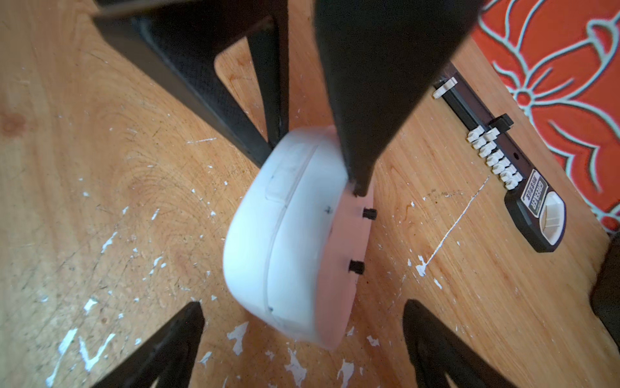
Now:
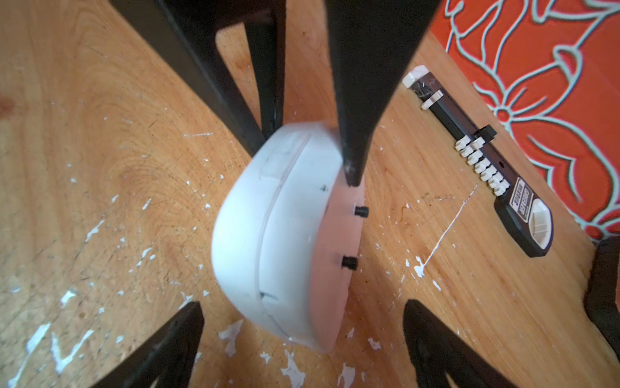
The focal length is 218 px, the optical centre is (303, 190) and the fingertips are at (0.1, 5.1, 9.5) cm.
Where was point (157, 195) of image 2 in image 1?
[164, 205]
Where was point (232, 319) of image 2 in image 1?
[239, 321]
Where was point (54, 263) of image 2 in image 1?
[76, 274]
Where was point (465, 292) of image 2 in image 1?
[466, 290]
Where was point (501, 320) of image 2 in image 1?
[501, 316]
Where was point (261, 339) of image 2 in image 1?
[265, 339]
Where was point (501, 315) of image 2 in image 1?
[502, 311]
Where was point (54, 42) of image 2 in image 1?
[55, 50]
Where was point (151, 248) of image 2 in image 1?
[161, 256]
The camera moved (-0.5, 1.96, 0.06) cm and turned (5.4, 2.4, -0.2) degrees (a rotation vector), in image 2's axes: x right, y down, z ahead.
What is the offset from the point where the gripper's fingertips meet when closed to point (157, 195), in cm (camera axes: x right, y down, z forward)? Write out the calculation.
Match in image 1: (164, 205)
Lens distortion: small
Without the rotation = (164, 205) rotated by (-5.4, -2.4, 0.2) degrees = (149, 226)
Disparity in y = 226 - 195 = 31 px
Pixels from centre = 226 - 190 = 36 px
Depth = (focal length * move down - pixels from centre * move ahead) / disparity = (218 * 1.96 - 36 * 0.06) / 31 = (427.28 - 2.16) / 31 = 425.12 / 31 = 13.7 cm
Right of the camera = (x - centre x) * depth / focal length = (157 - 303) * 13.7 / 218 = -9.2 cm
Down from the camera = (y - centre y) * depth / focal length = (195 - 190) * 13.7 / 218 = 0.3 cm
Offset = (right, down, depth) - fingertips = (-9.2, 0.3, 13.7) - (0.1, 5.1, 9.5) = (-9.3, -4.8, 4.2) cm
Would closing now pinch that exact spot? no
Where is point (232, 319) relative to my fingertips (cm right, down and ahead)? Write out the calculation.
Match in image 1: (239, 321)
Lens distortion: small
Without the rotation = (239, 321) rotated by (-5.4, -2.4, 0.2) degrees = (224, 353)
Disparity in y = 353 - 319 = 34 px
Pixels from centre = 353 - 190 = 163 px
Depth = (focal length * move down - pixels from centre * move ahead) / disparity = (218 * 1.96 - 163 * 0.06) / 34 = (427.28 - 9.78) / 34 = 417.5 / 34 = 12.3 cm
Right of the camera ~ -4.0 cm
Down from the camera ~ 6.8 cm
Offset = (right, down, depth) - fingertips = (-4.0, 6.8, 12.3) - (0.1, 5.1, 9.5) = (-4.1, 1.7, 2.8) cm
Would closing now pinch that exact spot? no
